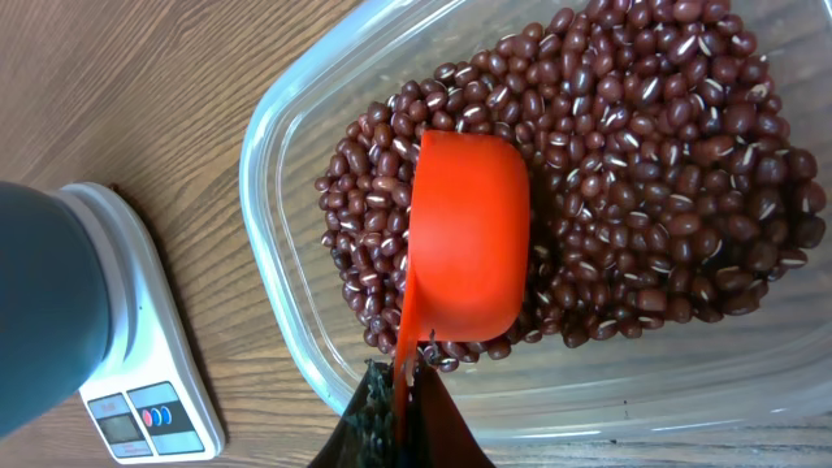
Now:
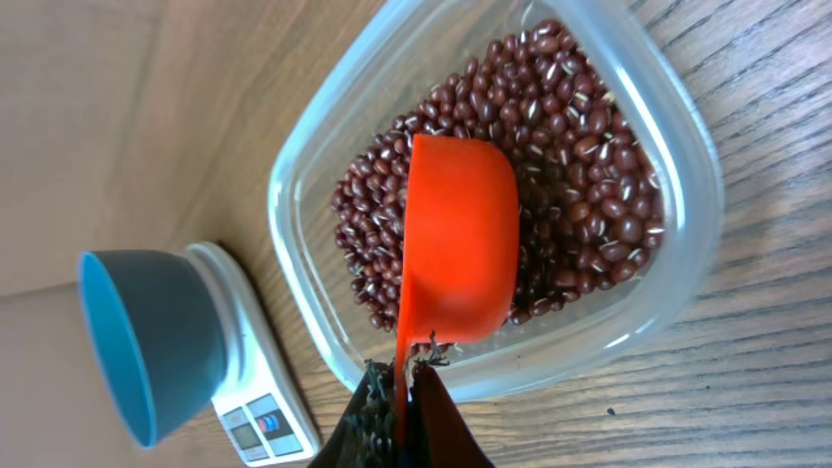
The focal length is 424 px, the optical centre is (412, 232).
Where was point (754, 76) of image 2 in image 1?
out of view
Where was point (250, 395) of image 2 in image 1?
[137, 381]
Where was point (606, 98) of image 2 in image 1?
[757, 90]
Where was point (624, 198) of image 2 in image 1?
[761, 217]
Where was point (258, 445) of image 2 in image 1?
[137, 439]
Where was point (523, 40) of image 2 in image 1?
[642, 1]
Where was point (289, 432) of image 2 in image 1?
[187, 428]
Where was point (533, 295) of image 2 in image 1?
[596, 314]
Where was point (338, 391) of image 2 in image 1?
[261, 385]
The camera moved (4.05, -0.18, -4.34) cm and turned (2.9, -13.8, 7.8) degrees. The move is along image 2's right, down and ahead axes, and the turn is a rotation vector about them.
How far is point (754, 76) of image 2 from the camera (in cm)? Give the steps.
Same point in image 1: out of view, so can't triangulate
Estimated depth: about 12.8 cm
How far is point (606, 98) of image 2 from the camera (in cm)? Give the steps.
Same point in image 1: (757, 90)
Lens distortion: small
Corrected for the turn = (757, 90) rotated by (-2.9, 13.8, -7.8) degrees = (931, 14)
Parallax in x = 931 - 606 = 325 px
Pixels from centre = 931 - 412 = 519 px
Depth = (focal length * move right - pixels from centre * move ahead) / parallax = (424 * 4.05 - 519 * (-4.34)) / 325 = (1717.2 - (-2252.46)) / 325 = 3969.66 / 325 = 12.2 cm
